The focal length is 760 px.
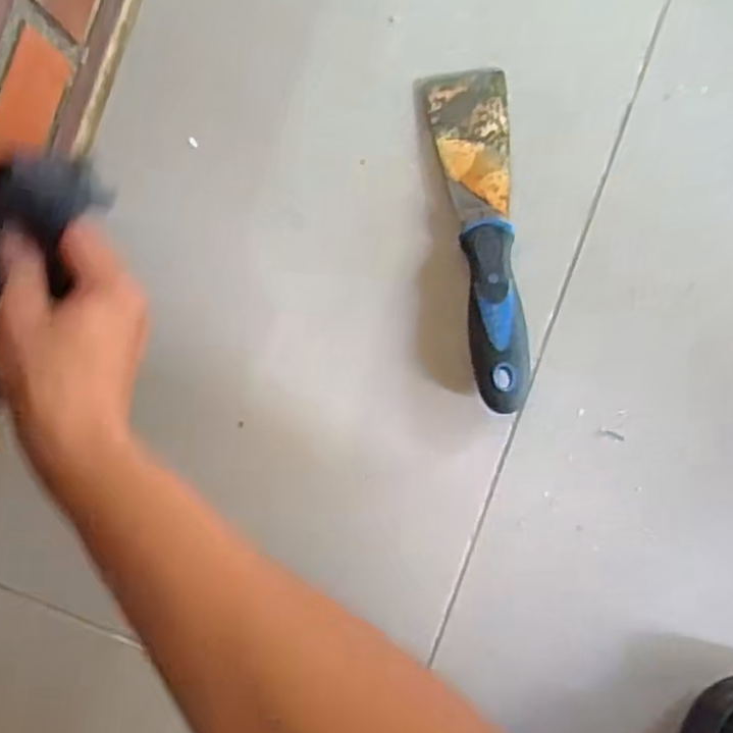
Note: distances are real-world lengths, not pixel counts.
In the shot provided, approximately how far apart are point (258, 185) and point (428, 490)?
0.213m

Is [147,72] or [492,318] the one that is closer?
[492,318]

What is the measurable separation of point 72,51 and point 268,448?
10.08 inches

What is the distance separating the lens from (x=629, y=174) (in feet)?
1.452

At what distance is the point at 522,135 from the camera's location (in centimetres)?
44.5

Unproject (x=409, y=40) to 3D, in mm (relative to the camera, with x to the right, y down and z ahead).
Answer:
(26, -195, 453)

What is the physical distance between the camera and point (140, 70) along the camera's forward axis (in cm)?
47.1

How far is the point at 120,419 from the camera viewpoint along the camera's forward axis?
0.345 m

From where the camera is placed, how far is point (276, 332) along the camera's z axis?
0.460m

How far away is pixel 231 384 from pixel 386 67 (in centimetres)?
21.3

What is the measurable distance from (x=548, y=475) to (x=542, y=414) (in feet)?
0.118

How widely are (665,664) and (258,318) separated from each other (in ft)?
1.017

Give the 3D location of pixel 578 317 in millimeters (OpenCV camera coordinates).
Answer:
(124, -29, 444)

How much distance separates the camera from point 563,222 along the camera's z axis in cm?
44.5

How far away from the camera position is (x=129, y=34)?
46.9 cm

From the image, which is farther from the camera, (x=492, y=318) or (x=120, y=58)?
(x=120, y=58)

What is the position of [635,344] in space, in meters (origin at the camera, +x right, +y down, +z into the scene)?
(0.156, -0.013, 0.440)

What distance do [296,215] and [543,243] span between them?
150 mm

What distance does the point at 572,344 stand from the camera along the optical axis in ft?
1.456

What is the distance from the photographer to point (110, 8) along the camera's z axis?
1.492 ft
